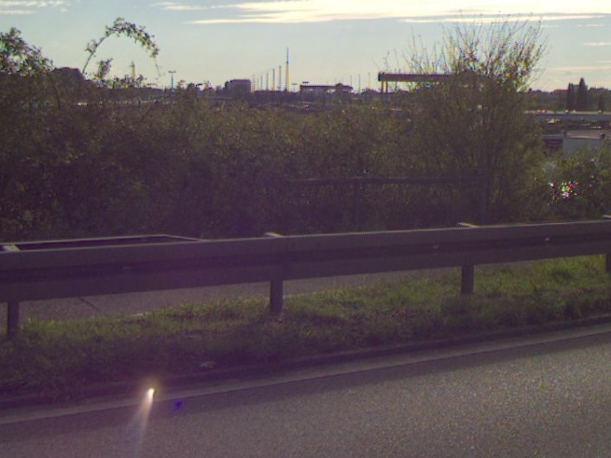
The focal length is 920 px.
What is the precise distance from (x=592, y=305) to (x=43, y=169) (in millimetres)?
5317

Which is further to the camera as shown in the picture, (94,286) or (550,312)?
(550,312)

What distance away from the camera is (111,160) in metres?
9.04

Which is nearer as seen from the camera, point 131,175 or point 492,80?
point 131,175

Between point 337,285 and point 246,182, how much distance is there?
8.04ft

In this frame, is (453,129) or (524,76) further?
(524,76)

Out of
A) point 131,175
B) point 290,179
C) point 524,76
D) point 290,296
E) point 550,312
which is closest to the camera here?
point 290,296

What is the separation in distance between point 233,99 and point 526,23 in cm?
520

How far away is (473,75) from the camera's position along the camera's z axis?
43.4 ft

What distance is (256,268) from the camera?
6524mm

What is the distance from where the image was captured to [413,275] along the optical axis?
850cm

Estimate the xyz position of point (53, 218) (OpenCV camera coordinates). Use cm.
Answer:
(-287, -12, 1045)

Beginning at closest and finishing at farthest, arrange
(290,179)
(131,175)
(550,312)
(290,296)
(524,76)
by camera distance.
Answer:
(290,296)
(550,312)
(131,175)
(290,179)
(524,76)

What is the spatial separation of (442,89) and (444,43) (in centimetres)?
63

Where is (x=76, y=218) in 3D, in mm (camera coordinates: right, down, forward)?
(-2193, -99, 8800)

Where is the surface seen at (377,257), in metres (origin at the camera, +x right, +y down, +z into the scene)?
(0.55, 0.20, 7.12)

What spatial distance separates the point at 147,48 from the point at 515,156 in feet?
18.3

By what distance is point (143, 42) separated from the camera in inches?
443

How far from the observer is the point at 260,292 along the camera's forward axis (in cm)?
732

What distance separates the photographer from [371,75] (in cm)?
1336

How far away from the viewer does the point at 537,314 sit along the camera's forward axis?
7.61 meters

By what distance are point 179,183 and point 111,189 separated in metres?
0.71

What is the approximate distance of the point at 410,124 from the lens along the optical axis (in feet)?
42.7
